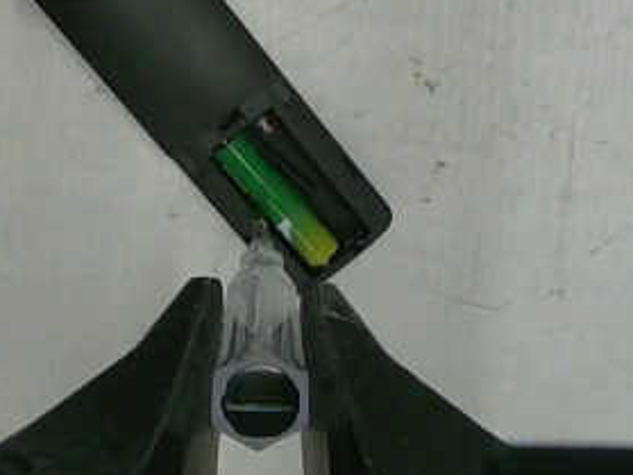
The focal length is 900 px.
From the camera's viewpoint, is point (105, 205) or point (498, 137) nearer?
point (105, 205)

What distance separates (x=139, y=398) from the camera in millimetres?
93

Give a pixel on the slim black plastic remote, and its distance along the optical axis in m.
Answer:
(157, 48), 0.227 m

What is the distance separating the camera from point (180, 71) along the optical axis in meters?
0.230

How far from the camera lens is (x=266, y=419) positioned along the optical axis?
11.9 centimetres

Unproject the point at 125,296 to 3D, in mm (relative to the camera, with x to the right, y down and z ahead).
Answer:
(-54, 16, 251)

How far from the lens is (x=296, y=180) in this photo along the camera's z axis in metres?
0.245

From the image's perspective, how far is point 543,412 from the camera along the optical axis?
0.290m

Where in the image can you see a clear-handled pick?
[257,389]

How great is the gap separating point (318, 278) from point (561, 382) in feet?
0.306

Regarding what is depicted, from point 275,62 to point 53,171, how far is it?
0.223 ft

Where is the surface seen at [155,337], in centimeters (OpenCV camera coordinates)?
(-2.1, 1.3, 11.5)

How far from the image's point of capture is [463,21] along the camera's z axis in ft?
0.848

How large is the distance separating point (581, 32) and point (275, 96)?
0.098 metres

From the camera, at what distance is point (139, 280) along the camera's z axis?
0.823ft

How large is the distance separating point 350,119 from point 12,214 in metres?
0.098

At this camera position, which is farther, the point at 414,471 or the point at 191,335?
the point at 191,335

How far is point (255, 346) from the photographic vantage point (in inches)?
4.86

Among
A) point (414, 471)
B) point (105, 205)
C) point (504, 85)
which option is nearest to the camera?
point (414, 471)
